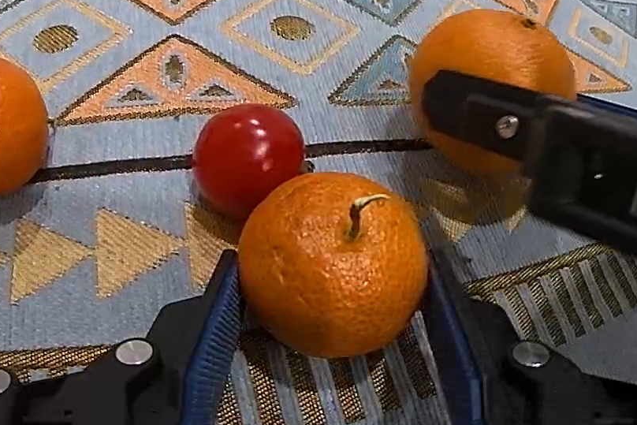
Is the small orange at (331, 254) narrow enough to be grasped by fingers that can open only to 8cm?

Yes.

Vertical direction only, in the image: which way is the small red tomato at (248, 150) from the large orange at (507, 47), up or down?

Down.

Which horizontal direction must the large orange at (507, 47) itself travel to be centred in the picture?

Left.

